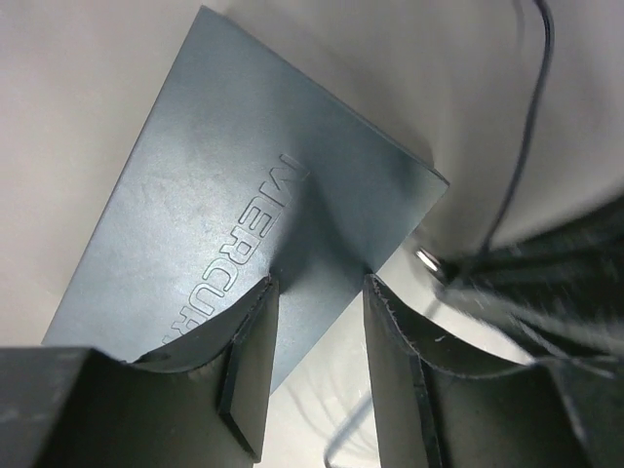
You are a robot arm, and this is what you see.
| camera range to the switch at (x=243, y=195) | 12.7 centimeters |
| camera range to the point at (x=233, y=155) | 12.2 centimeters |
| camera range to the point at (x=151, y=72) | 13.6 centimeters |
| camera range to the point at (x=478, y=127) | 13.9 centimeters |
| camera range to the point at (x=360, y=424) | 20.6 centimeters |
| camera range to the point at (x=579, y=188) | 14.6 centimeters |
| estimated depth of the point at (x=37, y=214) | 16.1 centimeters |
